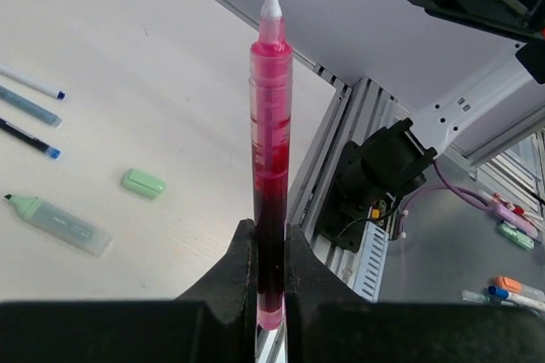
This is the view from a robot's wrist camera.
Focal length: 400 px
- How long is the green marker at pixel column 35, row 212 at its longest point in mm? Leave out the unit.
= 103
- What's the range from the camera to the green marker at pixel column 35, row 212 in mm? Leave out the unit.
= 371
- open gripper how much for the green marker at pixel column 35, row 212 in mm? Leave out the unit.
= 24
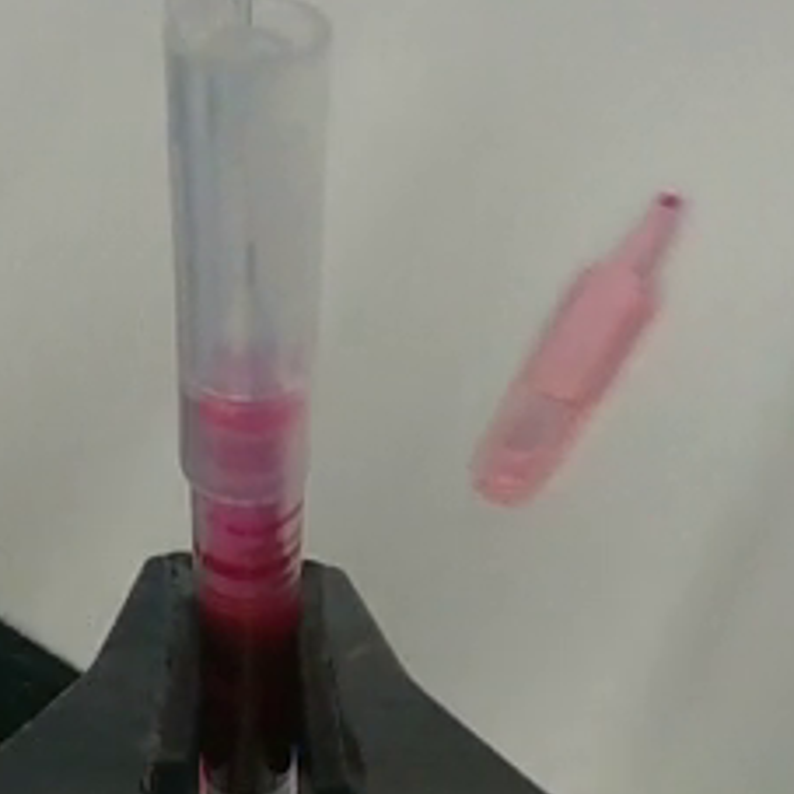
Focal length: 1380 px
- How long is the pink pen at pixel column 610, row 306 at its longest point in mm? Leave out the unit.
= 121
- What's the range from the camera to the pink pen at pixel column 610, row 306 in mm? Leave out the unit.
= 448
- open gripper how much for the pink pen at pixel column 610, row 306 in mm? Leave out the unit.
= 27
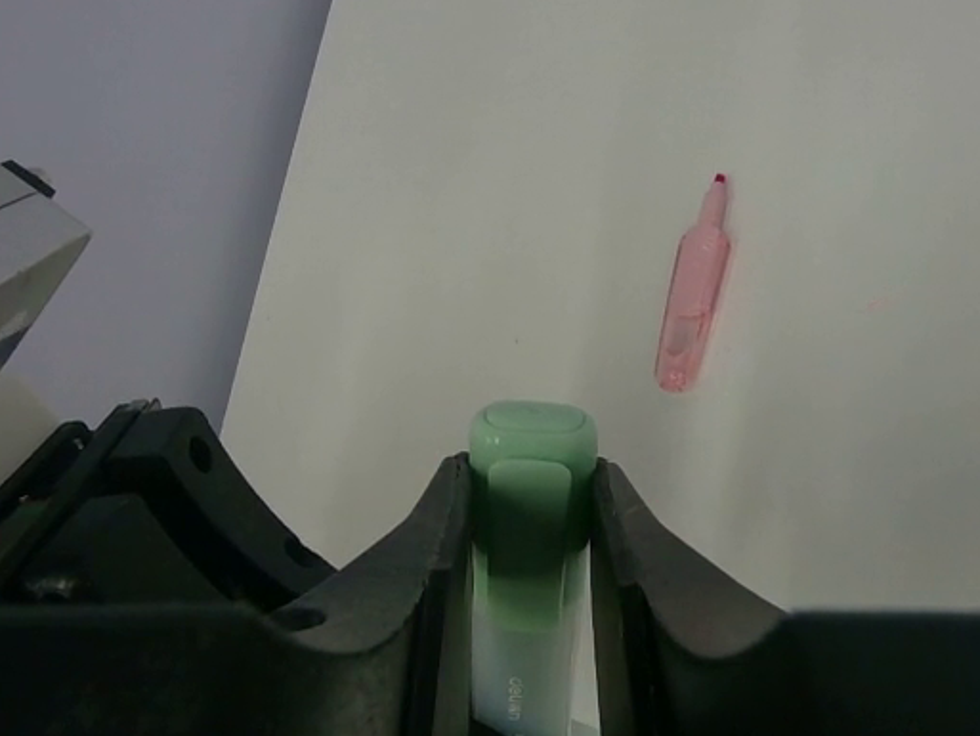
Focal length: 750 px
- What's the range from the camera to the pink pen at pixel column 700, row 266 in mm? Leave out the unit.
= 386
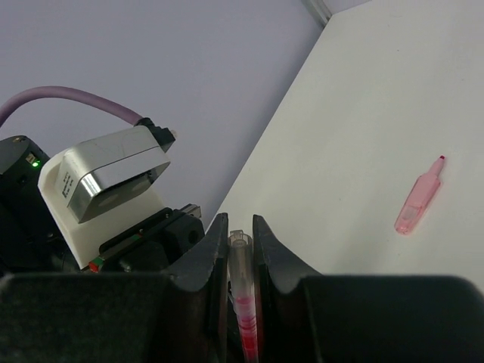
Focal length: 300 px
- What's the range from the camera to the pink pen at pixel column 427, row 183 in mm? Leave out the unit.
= 379
